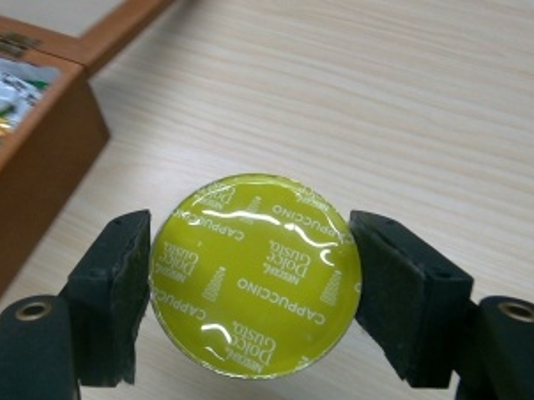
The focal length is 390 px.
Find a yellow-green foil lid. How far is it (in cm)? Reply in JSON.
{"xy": [255, 269], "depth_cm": 7.9}
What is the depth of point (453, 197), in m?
0.192
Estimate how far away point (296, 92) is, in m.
0.228
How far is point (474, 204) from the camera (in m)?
0.190
